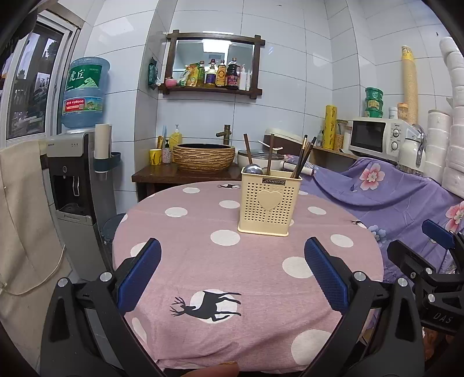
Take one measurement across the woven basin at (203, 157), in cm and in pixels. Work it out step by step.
Physical size: about 35.2 cm
Opposite edges: (172, 158), (233, 158)
Size in the image = 233 - 172 = 61 px
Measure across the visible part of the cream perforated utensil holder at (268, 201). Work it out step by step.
Physical size: about 12.9 cm
Opposite edges: (241, 200), (294, 204)
Size in the image = sqrt((294 - 241)^2 + (204 - 200)^2) = 53 px
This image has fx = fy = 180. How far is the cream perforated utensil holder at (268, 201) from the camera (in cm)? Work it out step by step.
Depth = focal length * physical size / size in the image = 180 * 12.9 / 53 = 43.8 cm
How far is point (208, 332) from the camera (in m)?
0.180
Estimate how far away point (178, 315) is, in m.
0.201
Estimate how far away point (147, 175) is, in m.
0.888
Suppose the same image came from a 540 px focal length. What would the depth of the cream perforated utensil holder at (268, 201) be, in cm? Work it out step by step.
Depth = focal length * physical size / size in the image = 540 * 12.9 / 53 = 131.4 cm
